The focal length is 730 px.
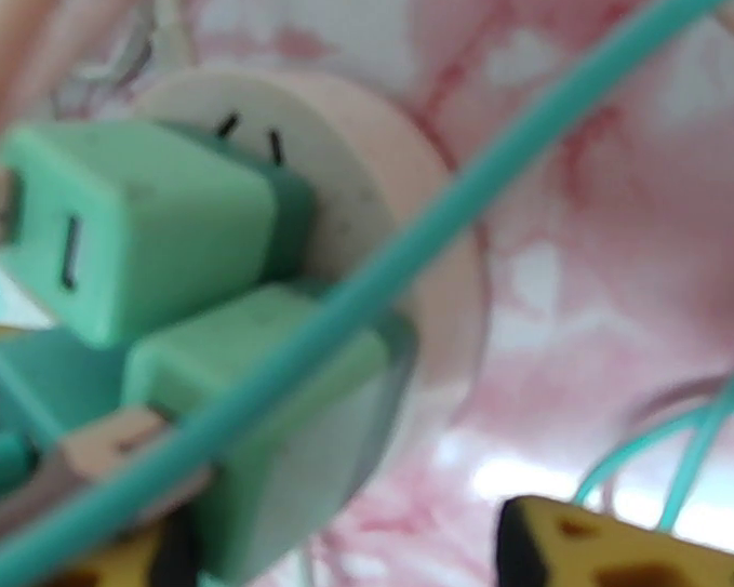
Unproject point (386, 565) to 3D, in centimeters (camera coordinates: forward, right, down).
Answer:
(18.2, 0.5, 7.3)

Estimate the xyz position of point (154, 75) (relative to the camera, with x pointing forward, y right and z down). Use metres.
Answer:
(0.209, -0.066, -0.066)

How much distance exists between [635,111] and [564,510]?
0.235 feet

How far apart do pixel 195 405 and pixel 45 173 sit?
43 mm

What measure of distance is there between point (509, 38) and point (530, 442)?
8.2 cm

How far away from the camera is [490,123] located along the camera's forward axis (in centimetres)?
13.8

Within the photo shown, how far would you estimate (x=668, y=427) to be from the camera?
12.3 cm

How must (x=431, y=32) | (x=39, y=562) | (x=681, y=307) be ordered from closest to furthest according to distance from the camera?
1. (x=39, y=562)
2. (x=681, y=307)
3. (x=431, y=32)

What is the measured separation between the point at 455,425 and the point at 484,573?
3.9 centimetres

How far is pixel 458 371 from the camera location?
0.473ft

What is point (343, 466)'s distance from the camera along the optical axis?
115mm

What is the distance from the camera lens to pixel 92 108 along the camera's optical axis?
0.236m

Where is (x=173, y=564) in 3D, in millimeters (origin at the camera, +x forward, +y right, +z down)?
(82, -23, 34)

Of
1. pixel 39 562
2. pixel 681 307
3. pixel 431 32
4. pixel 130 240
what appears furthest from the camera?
pixel 431 32

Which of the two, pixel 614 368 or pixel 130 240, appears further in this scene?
pixel 614 368

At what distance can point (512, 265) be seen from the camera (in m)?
0.141

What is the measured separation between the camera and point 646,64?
115mm

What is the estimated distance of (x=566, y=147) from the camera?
12.8 centimetres

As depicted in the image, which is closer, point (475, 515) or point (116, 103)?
point (475, 515)

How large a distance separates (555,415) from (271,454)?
7.2 cm

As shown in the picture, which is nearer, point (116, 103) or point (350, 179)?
point (350, 179)

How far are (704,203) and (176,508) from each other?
0.096m

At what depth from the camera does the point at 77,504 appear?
71mm
